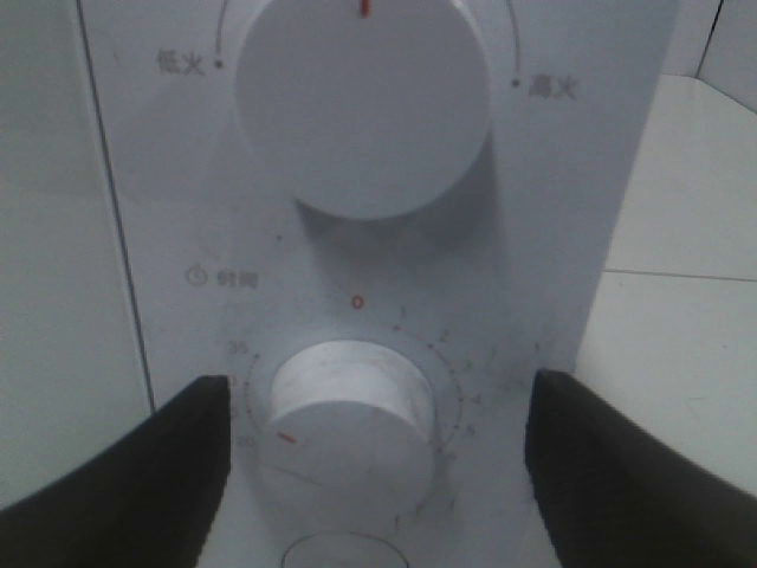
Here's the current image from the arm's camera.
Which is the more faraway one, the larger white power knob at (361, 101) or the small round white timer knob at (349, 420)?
small round white timer knob
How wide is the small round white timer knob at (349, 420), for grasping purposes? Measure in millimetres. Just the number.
33
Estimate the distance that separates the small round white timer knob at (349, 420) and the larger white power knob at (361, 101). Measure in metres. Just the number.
0.06
